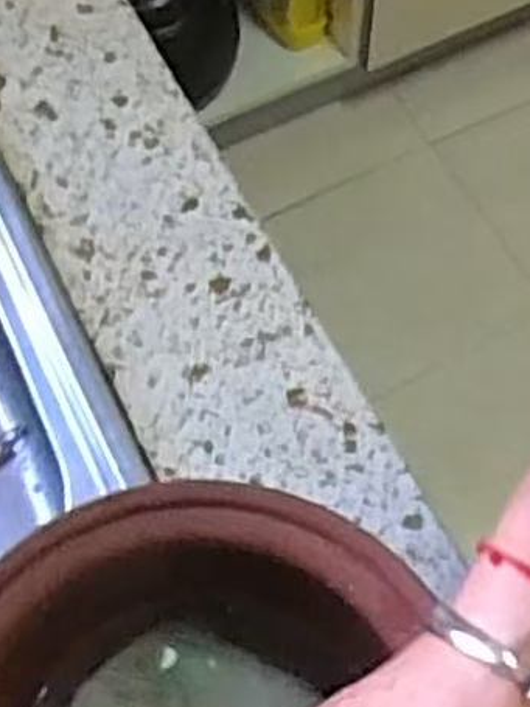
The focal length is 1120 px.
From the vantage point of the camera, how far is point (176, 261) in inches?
22.93

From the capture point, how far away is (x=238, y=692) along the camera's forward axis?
0.449 meters

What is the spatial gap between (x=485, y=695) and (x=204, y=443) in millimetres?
269

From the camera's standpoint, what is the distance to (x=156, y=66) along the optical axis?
0.635 m

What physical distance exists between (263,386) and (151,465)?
67 millimetres

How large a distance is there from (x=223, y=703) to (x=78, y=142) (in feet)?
1.037

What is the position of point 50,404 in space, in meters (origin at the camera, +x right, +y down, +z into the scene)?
(-0.110, 0.026, 0.569)

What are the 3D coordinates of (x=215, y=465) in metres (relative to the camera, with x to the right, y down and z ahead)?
(-0.024, 0.053, 0.535)

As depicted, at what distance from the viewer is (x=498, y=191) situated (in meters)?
1.622

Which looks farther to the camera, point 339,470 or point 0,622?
point 339,470

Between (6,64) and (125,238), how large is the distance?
14.0cm

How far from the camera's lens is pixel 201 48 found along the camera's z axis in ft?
4.622

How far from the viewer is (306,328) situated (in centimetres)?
56.2

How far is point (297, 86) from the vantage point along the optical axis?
1.499 meters

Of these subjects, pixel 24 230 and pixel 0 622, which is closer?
pixel 0 622

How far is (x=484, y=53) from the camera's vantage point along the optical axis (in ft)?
5.063

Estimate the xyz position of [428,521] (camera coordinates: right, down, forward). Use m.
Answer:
(0.075, 0.077, 0.522)

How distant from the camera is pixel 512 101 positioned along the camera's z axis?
157.9 centimetres

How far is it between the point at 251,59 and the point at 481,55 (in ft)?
1.102

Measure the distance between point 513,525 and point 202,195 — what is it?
0.334 m
